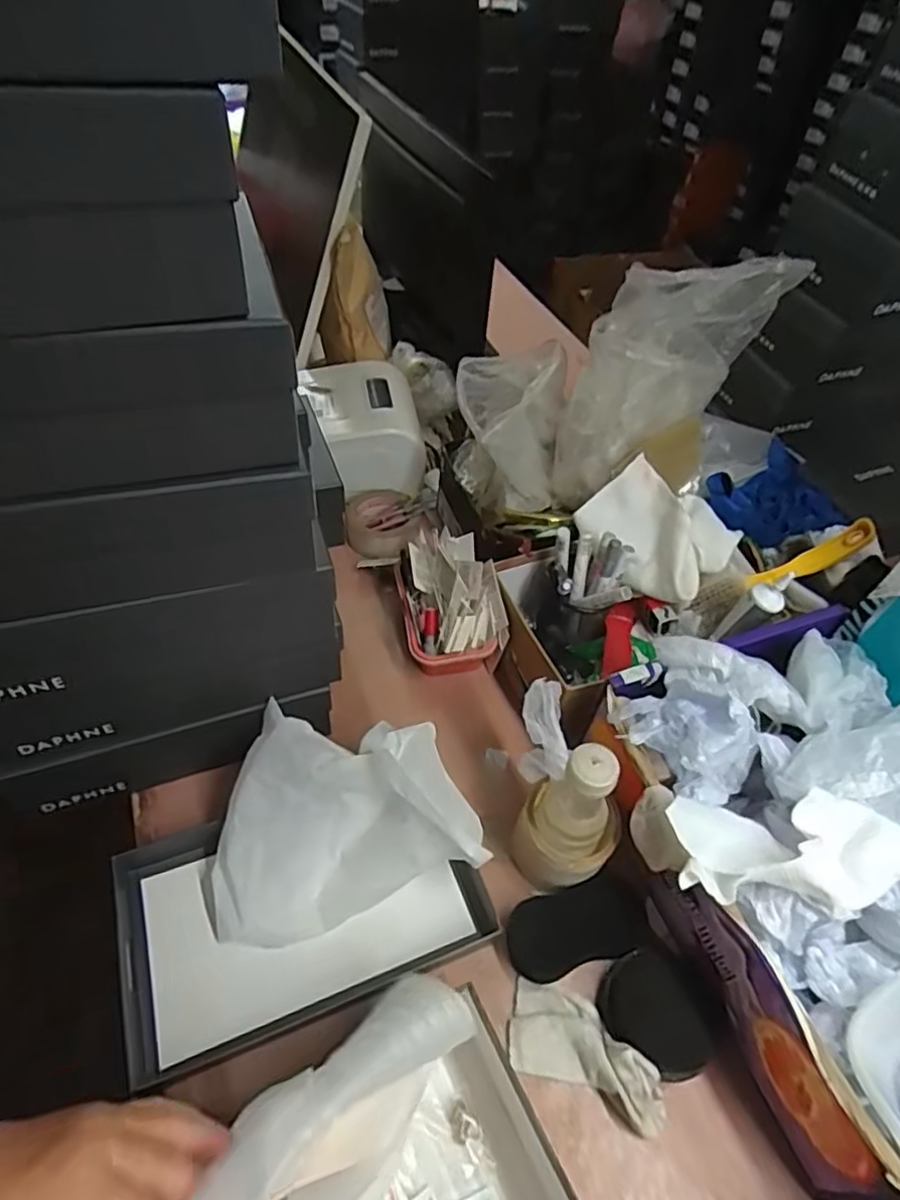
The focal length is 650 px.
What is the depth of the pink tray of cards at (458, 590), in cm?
77.2
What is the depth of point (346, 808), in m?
0.56
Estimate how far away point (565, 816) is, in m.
0.53
